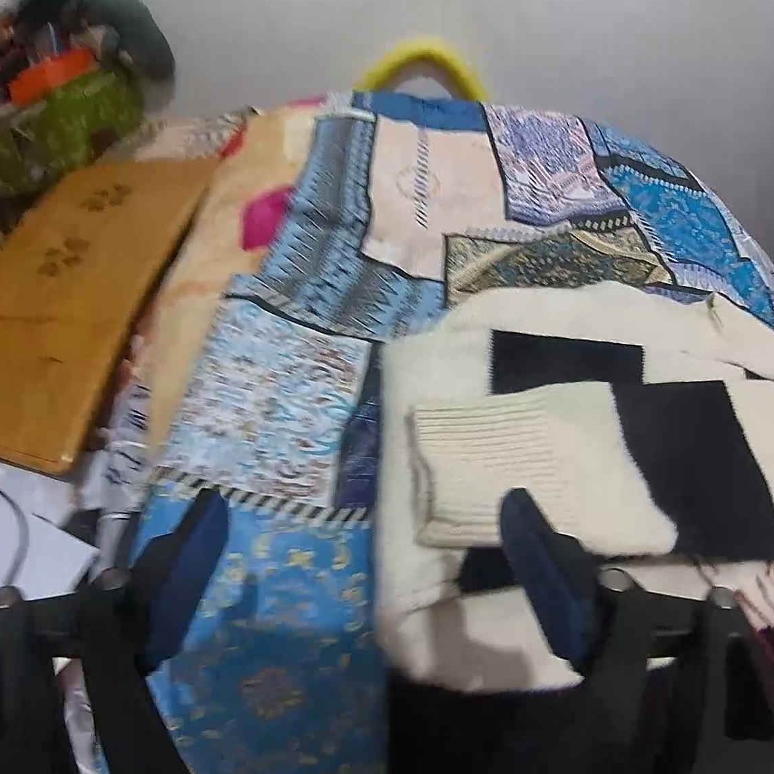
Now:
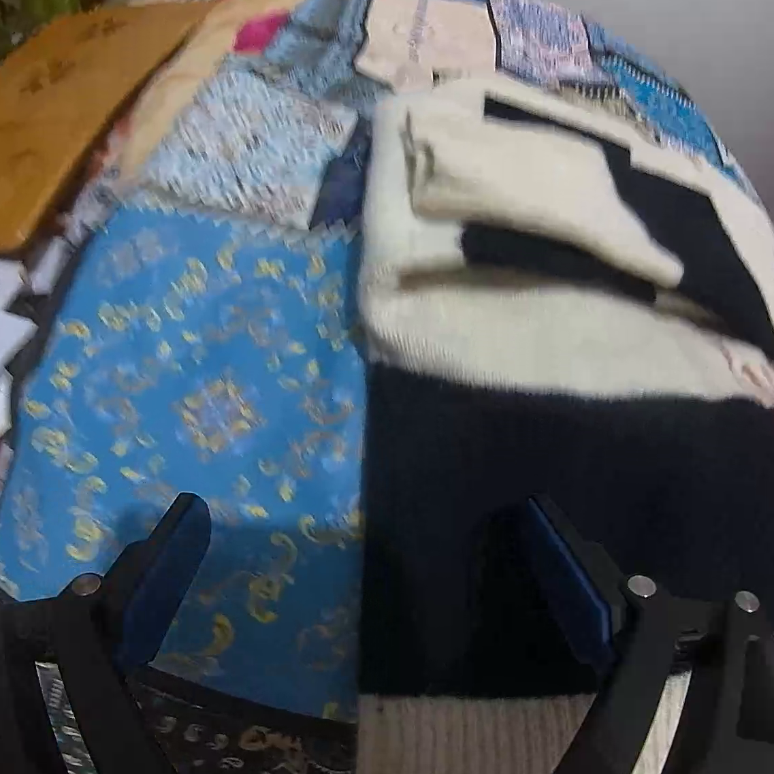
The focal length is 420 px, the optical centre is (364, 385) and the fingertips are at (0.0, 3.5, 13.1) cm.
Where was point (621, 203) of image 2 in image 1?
[626, 462]
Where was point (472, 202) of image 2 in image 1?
[471, 539]
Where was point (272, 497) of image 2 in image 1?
[319, 752]
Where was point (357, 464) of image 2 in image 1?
[383, 744]
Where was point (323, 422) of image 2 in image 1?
[355, 703]
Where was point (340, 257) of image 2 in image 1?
[361, 547]
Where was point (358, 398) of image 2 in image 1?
[381, 695]
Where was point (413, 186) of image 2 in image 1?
[417, 509]
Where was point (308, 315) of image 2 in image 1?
[336, 610]
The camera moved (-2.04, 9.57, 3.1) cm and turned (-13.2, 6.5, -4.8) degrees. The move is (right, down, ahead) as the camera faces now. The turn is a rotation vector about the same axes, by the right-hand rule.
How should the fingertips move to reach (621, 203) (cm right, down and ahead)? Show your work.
Same point in image 1: (626, 462)
Lens distortion: too large to triangulate
Depth by eye ≈ 17.2 cm
Right of the camera ≈ 13.3 cm
Down from the camera ≈ -9.4 cm
Offset = (right, down, depth) - fingertips = (13.3, -9.4, 17.2) - (0.0, 3.5, 13.1) = (13.3, -12.9, 4.1) cm
Between the fingers? no
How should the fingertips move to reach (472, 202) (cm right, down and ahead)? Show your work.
Same point in image 1: (471, 539)
Lens distortion: too large to triangulate
Depth by eye ≈ 14.5 cm
Right of the camera ≈ 4.1 cm
Down from the camera ≈ -6.9 cm
Offset = (right, down, depth) - fingertips = (4.1, -6.9, 14.5) - (0.0, 3.5, 13.1) = (4.1, -10.4, 1.4) cm
Between the fingers? no
